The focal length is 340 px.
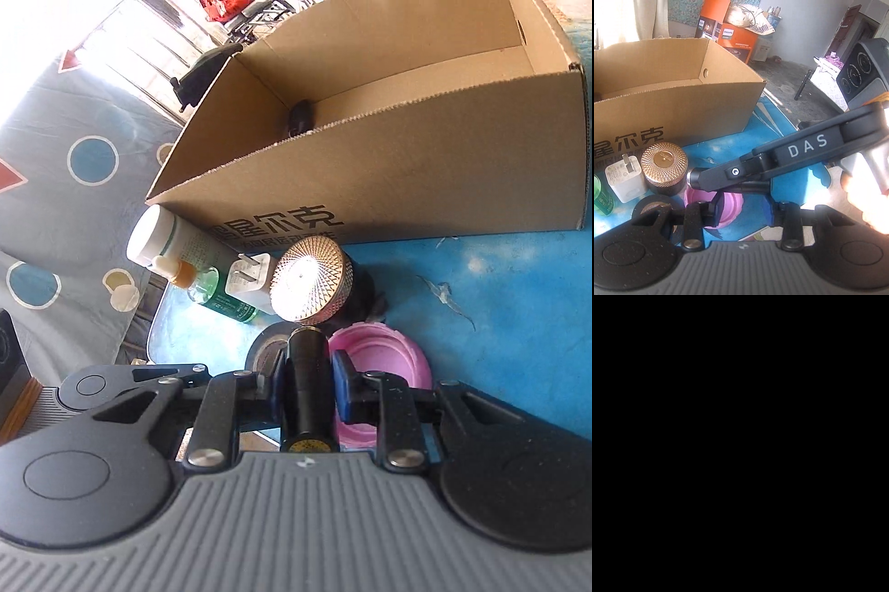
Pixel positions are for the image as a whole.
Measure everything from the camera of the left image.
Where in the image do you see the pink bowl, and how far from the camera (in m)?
(381, 359), 0.193 m

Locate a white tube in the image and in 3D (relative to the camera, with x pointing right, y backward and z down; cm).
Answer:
(165, 241), at (-10.6, -25.9, -4.3)

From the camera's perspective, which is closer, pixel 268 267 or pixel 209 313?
pixel 268 267

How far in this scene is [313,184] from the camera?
0.19 meters

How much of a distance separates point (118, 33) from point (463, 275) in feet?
6.06

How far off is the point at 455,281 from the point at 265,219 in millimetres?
144

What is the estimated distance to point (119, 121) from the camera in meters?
1.19

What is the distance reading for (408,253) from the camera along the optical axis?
0.23 m

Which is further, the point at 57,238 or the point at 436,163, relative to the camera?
the point at 57,238

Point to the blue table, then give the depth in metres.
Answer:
(552, 341), 0.144 metres

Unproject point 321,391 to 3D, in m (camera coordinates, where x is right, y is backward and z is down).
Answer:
(0.009, -0.111, 0.032)

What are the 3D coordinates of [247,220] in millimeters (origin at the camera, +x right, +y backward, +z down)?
(-39, -264, -60)

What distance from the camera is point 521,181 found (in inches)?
5.18

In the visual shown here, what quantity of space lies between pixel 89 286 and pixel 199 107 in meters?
1.13

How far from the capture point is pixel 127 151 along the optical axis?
1.24 meters

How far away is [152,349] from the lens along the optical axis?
0.41 metres

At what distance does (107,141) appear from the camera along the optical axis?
3.829 ft

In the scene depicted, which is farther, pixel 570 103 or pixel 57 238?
pixel 57 238

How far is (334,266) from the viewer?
0.20 meters

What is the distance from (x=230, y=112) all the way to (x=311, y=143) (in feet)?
0.77

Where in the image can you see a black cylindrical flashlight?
[307, 369]
